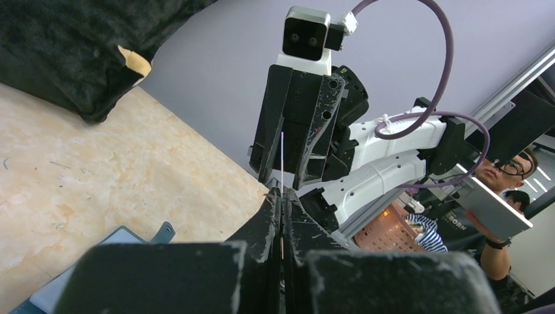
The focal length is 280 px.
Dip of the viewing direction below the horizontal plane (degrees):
17 degrees
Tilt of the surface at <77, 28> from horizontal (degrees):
74 degrees
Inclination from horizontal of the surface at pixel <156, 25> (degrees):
76 degrees
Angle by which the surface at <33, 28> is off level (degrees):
77 degrees
